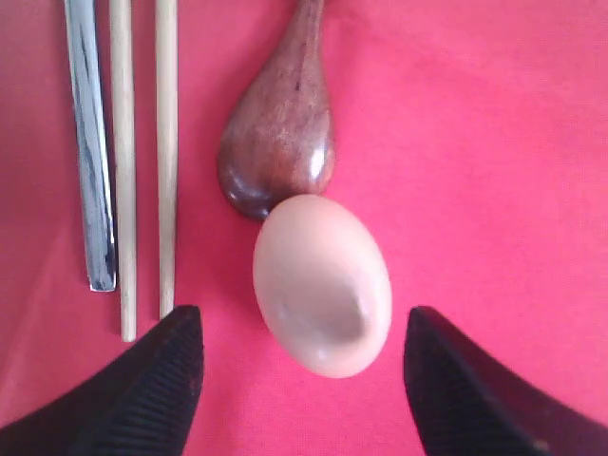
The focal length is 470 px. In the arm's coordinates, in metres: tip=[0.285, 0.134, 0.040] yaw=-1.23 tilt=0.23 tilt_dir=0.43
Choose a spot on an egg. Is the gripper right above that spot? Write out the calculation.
Egg: pixel (322, 283)
Going straight down, the gripper lands at: (307, 321)
Offset right in the image: about 0.004 m
Offset up in the image: about 0.010 m
Image right, in the arm's axes = (cos(yaw), sin(yaw)) = (cos(-1.23), sin(-1.23)) = (0.334, -0.942)
Image up, in the arm's axes = (-sin(yaw), cos(yaw)) = (0.942, 0.334)
Move = offset right * image right + offset up * image up = 0.004 * (0.334, -0.942) + 0.010 * (0.942, 0.334) = (0.011, 0.000) m
New position = tip + move = (0.285, 0.134) + (0.011, 0.000) = (0.296, 0.134) m
Length of the move = sqrt(0.011^2 + 0.000^2) = 0.011 m
Lined up (within 0.02 m)? 0.011 < 0.02, so yes
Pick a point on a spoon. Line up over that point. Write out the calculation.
Spoon: pixel (277, 142)
Going straight down, the gripper lands at: (307, 321)
Offset right in the image: about -0.011 m
Offset up in the image: about 0.050 m
Image right, in the arm's axes = (cos(yaw), sin(yaw)) = (cos(-1.23), sin(-1.23)) = (0.334, -0.942)
Image up, in the arm's axes = (-sin(yaw), cos(yaw)) = (0.942, 0.334)
Move = offset right * image right + offset up * image up = -0.011 * (0.334, -0.942) + 0.050 * (0.942, 0.334) = (0.043, 0.027) m
New position = tip + move = (0.285, 0.134) + (0.043, 0.027) = (0.328, 0.161) m
Length of the move = sqrt(0.043^2 + 0.027^2) = 0.051 m
Lined up before the move (within 0.02 m)? 0.051 >= 0.02, so no
